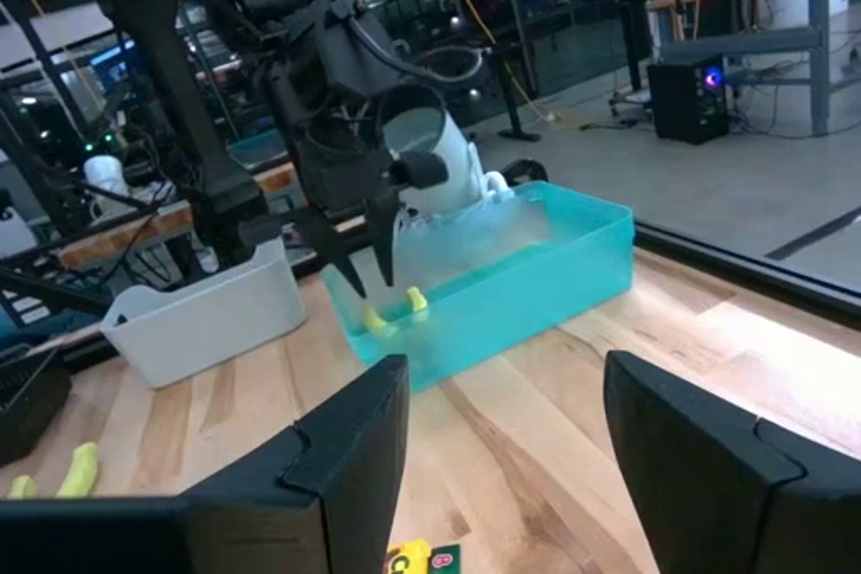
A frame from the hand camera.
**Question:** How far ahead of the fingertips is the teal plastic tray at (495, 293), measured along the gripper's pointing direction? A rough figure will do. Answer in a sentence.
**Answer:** Ignoring sideways offset, the teal plastic tray at (495, 293) is ahead of the fingertips along the tool axis by 29 centimeters.

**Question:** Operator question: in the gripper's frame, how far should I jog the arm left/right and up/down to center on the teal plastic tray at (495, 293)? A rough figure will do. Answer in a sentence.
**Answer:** The gripper should go 1 centimeter to the right and 9 centimeters down.

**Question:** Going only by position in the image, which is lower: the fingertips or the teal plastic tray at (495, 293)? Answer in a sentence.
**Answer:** The fingertips are lower in the image.

